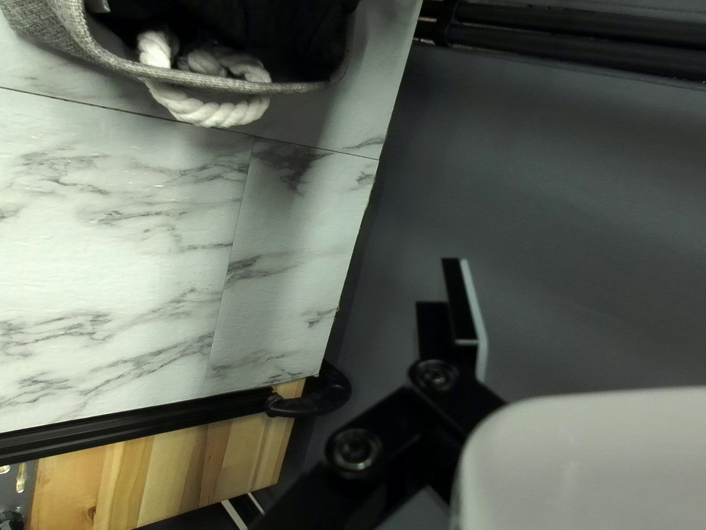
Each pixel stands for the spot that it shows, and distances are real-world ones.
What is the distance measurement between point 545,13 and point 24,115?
427 mm

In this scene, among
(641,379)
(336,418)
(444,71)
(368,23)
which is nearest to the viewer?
(641,379)

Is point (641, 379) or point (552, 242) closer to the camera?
point (641, 379)

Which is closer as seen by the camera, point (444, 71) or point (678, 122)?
point (678, 122)

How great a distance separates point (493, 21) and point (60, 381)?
0.511 meters

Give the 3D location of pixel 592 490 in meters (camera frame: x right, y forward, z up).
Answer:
(0.029, 0.064, -0.028)

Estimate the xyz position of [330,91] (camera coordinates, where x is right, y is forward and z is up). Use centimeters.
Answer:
(-2.1, 51.9, 16.6)

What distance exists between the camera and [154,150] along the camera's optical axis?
442 millimetres

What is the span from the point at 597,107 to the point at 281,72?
26.4cm

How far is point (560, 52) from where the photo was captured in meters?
0.464

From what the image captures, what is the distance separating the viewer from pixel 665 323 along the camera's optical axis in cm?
41.0

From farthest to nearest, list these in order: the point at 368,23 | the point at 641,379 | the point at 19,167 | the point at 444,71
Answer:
the point at 444,71 → the point at 368,23 → the point at 641,379 → the point at 19,167

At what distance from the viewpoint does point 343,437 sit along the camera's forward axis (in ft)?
0.314

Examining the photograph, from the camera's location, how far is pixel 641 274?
0.423 meters

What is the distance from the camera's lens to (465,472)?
72 mm

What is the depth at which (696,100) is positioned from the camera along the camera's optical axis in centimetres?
38.8

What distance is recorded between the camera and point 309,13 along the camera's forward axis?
0.347 metres

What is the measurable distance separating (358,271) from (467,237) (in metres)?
0.158

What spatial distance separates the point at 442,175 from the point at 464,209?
4.7 cm

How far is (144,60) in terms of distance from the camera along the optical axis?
1.088 feet

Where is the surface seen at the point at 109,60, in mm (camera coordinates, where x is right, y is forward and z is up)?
(-127, 292, 108)

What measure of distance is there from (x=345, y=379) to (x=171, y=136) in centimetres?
37.0

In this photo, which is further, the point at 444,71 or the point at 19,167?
the point at 444,71
